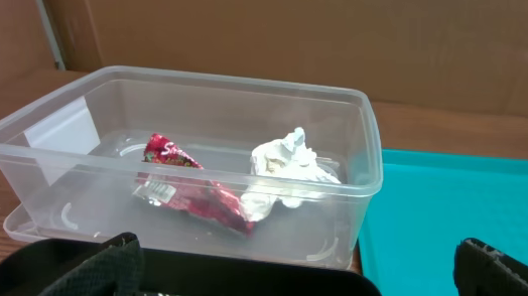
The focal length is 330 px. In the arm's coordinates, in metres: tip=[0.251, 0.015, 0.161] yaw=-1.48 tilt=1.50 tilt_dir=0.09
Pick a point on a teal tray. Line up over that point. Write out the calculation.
Teal tray: at (519, 204)
Where the gripper would land: below the picture
Offset right in the picture ≈ 0.273 m
Offset up in the picture ≈ 0.228 m
Picture right, in the arm's axes = (cos(yaw), sin(yaw)) = (cos(-1.48), sin(-1.48)) = (0.091, -0.996)
Picture up, in the arm's axes = (-sin(yaw), cos(yaw)) = (0.996, 0.091)
Move = offset right × picture right + offset up × picture up = 0.273 × (0.091, -0.996) + 0.228 × (0.996, 0.091) = (0.252, -0.251) m
Target = tip + move = (0.251, 0.015) + (0.252, -0.251) = (0.503, -0.236) m
Length of the move = √(0.252² + (-0.251)²) = 0.356 m
Lined up before the move (within 0.02 m)? 0.356 ≥ 0.02, so no
